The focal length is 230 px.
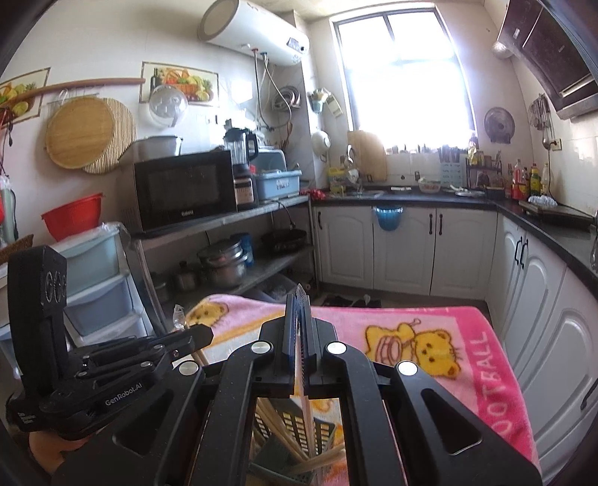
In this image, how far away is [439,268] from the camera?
4.040 feet

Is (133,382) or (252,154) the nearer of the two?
(133,382)

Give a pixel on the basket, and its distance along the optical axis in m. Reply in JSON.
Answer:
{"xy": [295, 430], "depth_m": 0.190}

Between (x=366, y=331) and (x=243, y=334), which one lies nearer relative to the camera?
(x=366, y=331)

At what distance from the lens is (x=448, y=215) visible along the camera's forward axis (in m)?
1.118

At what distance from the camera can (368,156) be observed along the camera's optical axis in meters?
1.755

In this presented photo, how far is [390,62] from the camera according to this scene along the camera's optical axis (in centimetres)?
147.2

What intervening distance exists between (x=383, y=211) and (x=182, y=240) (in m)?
1.148

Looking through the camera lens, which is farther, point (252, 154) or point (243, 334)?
point (252, 154)

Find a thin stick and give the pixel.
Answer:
(304,404)

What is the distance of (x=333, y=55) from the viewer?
1.621 m

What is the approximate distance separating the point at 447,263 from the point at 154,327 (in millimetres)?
1596

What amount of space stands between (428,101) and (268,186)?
1.574 m

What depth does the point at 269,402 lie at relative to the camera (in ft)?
0.623

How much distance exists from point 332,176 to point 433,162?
88.4 centimetres

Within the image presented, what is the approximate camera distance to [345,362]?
6.9 cm

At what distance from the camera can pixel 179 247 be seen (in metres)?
1.150

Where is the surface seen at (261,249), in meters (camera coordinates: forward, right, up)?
(1.564, -0.241, -0.024)

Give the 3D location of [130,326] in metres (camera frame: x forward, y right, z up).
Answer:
(0.642, -0.610, -0.294)
